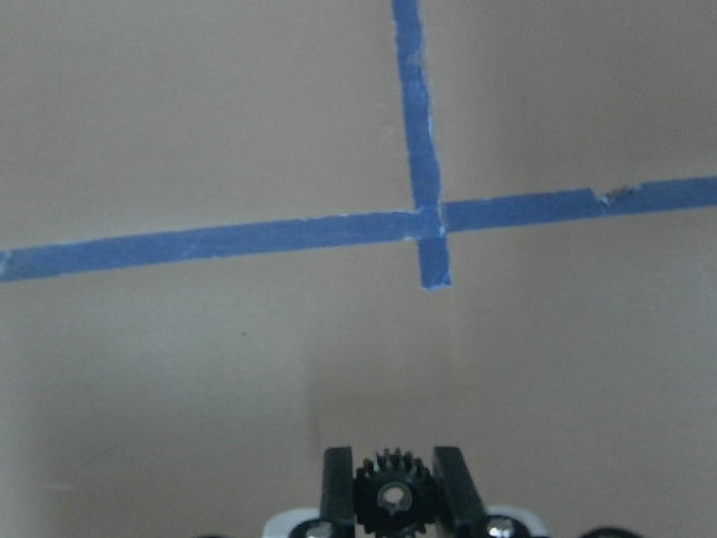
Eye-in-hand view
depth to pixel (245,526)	18.7 cm
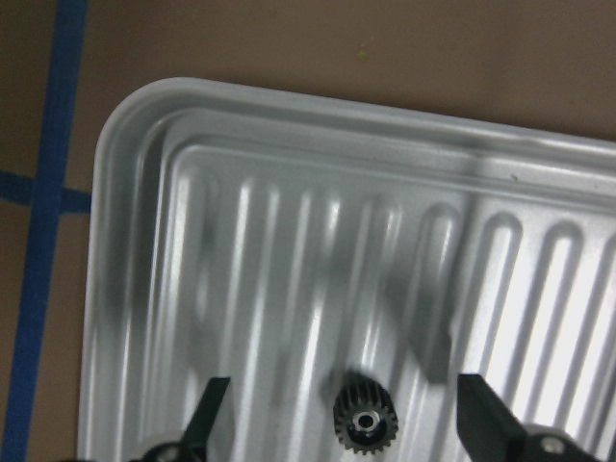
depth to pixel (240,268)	15.3 cm
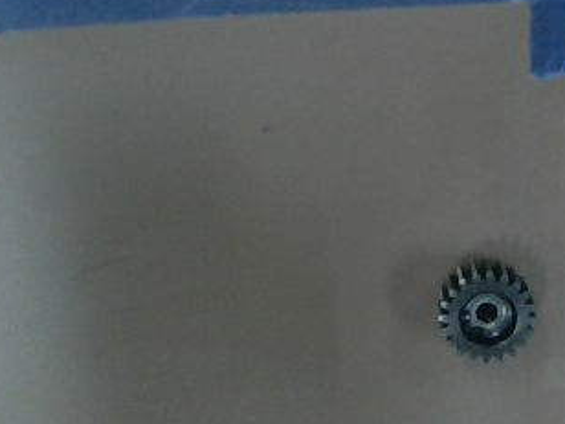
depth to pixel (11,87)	19.9 cm
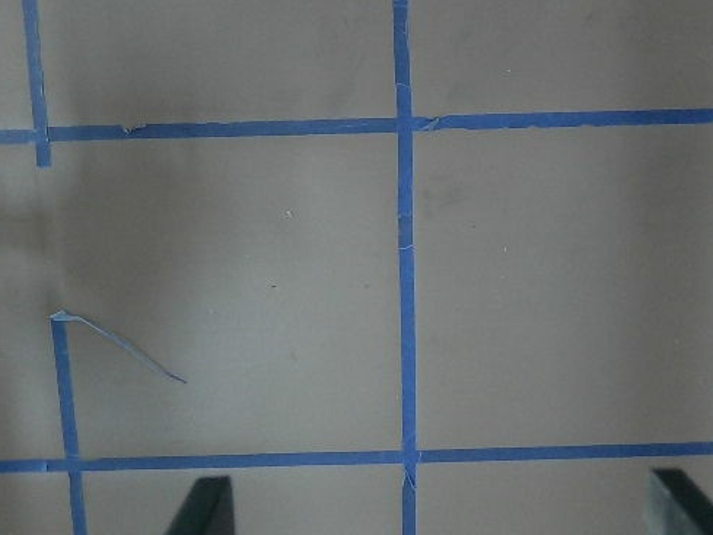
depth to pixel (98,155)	46.5 cm
